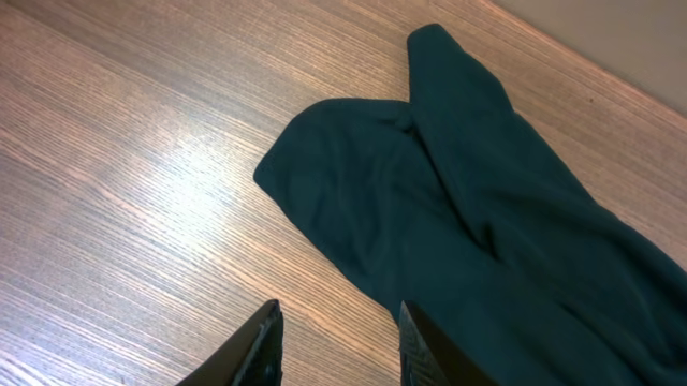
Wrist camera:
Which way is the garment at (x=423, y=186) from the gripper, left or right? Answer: Right
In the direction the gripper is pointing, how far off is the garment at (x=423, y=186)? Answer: 0.219 m
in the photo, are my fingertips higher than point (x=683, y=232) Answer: No
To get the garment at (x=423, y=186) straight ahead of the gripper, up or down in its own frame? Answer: Down
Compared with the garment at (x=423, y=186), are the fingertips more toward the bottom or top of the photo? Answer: Bottom
